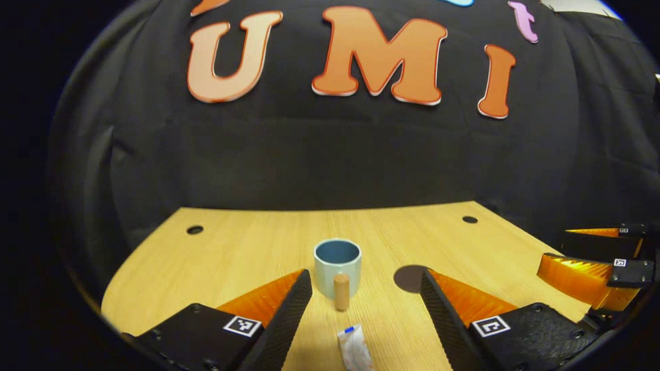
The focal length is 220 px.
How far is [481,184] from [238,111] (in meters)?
0.803

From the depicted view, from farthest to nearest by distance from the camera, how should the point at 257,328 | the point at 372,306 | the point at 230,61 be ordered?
the point at 230,61, the point at 372,306, the point at 257,328

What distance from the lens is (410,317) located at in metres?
0.252

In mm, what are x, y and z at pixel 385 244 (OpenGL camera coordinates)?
(124, -155, -465)

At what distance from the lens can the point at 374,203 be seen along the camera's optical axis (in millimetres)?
631

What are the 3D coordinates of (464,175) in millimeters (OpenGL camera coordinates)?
(430, 36, -596)

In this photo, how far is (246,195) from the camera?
606 millimetres

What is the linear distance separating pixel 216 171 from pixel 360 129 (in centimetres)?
43.0

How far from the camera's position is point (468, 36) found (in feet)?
1.274

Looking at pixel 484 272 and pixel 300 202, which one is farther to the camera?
pixel 300 202

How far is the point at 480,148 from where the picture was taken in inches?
21.72

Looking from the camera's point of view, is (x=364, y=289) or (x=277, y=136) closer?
(x=364, y=289)

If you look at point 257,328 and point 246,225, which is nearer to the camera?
point 257,328

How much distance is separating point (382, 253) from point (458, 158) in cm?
40.9

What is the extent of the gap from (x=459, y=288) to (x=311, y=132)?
1.652ft

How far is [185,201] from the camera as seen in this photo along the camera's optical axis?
2.004ft

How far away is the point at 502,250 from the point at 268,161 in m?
0.659

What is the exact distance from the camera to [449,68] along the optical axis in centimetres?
44.9

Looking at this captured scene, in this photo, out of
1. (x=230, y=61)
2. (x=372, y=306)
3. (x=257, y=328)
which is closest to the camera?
(x=257, y=328)

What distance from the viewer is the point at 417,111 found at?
51.0cm

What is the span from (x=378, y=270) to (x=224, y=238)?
1.212ft

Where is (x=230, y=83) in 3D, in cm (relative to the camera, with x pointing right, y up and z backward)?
(-27.1, 29.6, -46.2)

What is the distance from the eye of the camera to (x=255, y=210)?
24.80 inches
